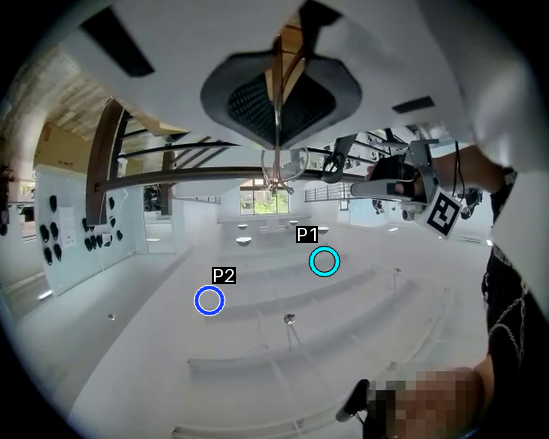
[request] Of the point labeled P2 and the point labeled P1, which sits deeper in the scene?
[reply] point labeled P1
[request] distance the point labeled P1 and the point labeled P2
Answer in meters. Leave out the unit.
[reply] 4.00
